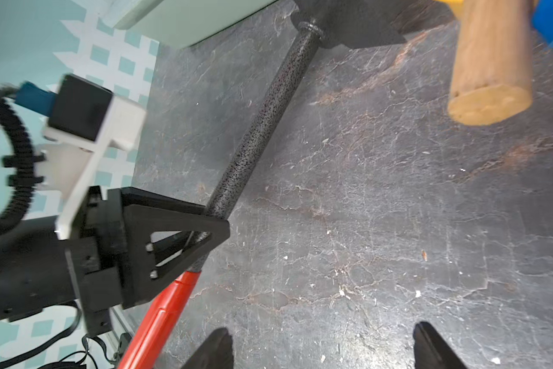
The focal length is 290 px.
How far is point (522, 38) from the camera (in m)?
0.092
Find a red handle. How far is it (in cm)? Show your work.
Location: (160, 325)
Opposite edges: (141, 322), (168, 337)
Apparent size = √((168 - 141)² + (337 - 322)²) = 31 px
Actual size ≈ 2.6 cm
Distance from the camera = focal length · actual size / apparent size = 290 · 2.6 / 31 = 24.3 cm
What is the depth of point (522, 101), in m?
0.092
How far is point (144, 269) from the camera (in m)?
0.212
